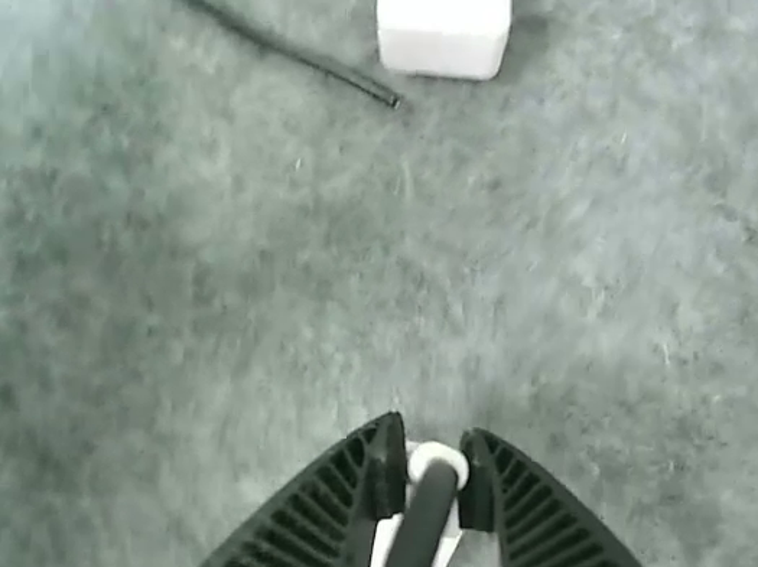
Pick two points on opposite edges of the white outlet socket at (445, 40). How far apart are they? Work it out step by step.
True size: about 2.9 cm
Opposite edges: (379, 40), (507, 40)
Apparent size = 507 - 379 = 128 px
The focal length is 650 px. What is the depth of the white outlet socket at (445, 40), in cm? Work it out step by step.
Depth = focal length * true size / apparent size = 650 * 2.9 / 128 = 14.7 cm
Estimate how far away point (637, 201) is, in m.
0.15
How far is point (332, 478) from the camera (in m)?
0.11
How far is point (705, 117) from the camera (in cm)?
15.2
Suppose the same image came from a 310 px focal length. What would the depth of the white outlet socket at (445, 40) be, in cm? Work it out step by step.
Depth = focal length * true size / apparent size = 310 * 2.9 / 128 = 7.0 cm
